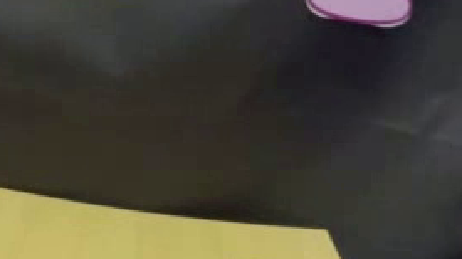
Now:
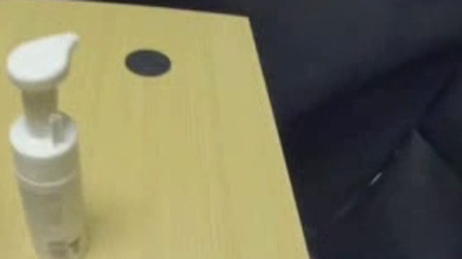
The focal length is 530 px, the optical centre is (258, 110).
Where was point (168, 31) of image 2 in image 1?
[266, 246]
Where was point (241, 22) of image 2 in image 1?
[323, 235]
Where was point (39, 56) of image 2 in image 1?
out of view
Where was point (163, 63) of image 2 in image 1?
out of view
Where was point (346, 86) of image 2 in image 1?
out of view
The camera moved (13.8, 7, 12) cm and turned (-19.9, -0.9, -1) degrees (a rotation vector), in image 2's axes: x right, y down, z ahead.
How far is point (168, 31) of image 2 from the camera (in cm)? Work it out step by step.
Same point in image 1: (266, 246)
Lens distortion: too large to triangulate
Estimated depth ≈ 66.7 cm
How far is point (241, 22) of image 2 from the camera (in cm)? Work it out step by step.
Same point in image 1: (323, 235)
Lens distortion: too large to triangulate
Estimated depth ≈ 71.8 cm
